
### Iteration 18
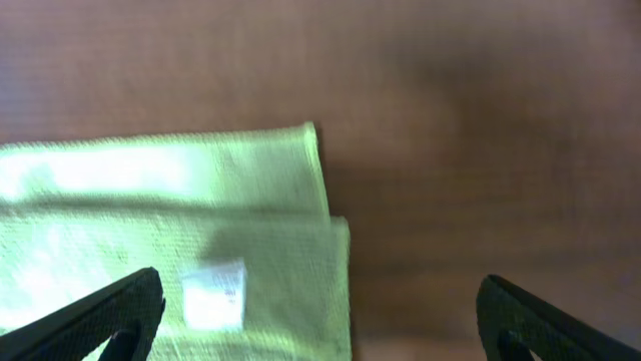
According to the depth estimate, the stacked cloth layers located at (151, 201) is 5.8 inches from the camera.
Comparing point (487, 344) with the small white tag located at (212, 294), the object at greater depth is the small white tag located at (212, 294).

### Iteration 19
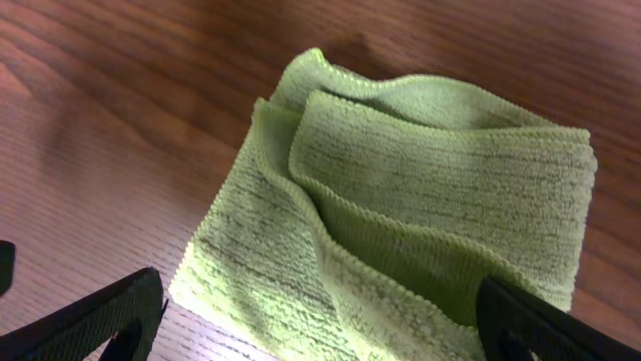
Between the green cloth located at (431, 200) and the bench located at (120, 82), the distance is 6.8 inches.
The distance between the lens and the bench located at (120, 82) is 7.0 inches.
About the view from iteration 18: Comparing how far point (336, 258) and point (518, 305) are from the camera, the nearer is point (518, 305).
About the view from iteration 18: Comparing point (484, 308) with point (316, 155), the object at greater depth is point (316, 155).

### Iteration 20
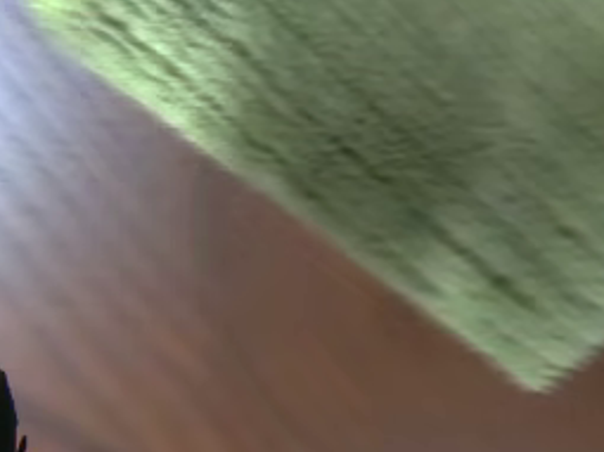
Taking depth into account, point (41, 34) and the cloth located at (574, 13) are 4.1 inches apart.
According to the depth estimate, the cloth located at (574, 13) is 5.1 inches from the camera.
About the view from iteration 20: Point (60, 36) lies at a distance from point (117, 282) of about 2.2 inches.
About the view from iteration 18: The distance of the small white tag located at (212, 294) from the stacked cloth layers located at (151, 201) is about 2.0 inches.

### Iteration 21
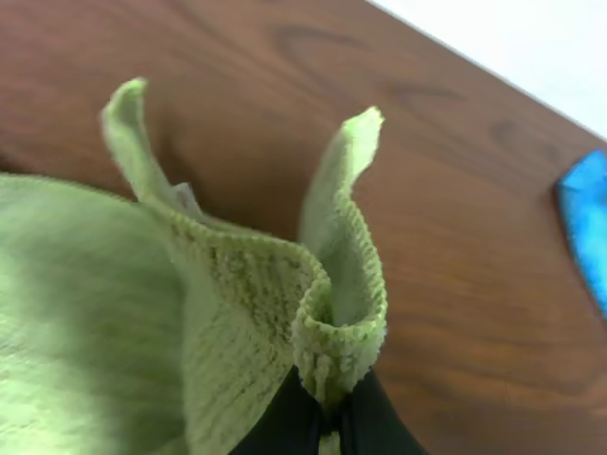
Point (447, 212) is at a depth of 12.7 inches.
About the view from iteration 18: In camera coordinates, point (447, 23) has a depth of 6.5 inches.
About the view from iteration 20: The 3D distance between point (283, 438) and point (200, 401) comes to 0.9 inches.
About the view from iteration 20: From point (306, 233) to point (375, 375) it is 1.6 inches.
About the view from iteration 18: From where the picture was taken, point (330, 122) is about 6.1 inches away.
